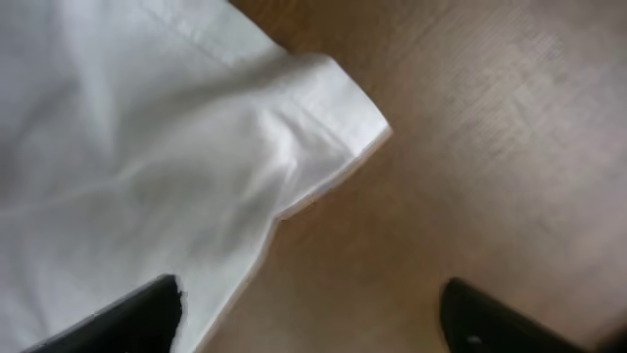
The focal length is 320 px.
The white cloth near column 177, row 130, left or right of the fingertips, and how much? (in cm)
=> 5.8 left
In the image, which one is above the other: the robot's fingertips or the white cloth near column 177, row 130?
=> the white cloth near column 177, row 130
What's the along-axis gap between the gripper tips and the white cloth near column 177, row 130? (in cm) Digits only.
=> 6.0
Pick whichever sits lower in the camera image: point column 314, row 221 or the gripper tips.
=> the gripper tips
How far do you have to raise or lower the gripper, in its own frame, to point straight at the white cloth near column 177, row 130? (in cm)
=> 3.2 up
